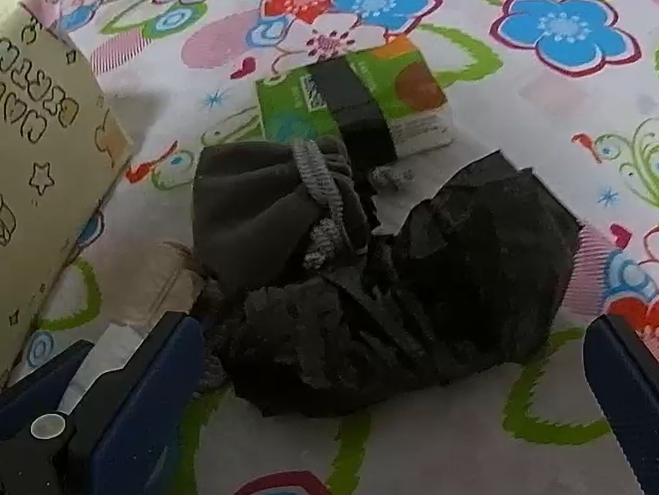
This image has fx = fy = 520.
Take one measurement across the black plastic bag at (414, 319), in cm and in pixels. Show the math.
Physical size: about 4.6 cm
Edges: (370, 243), (450, 381)
Apparent size = sqrt((450 - 370)^2 + (381 - 243)^2) = 160 px
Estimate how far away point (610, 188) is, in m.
0.183
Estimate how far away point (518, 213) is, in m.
0.124
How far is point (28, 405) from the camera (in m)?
0.108
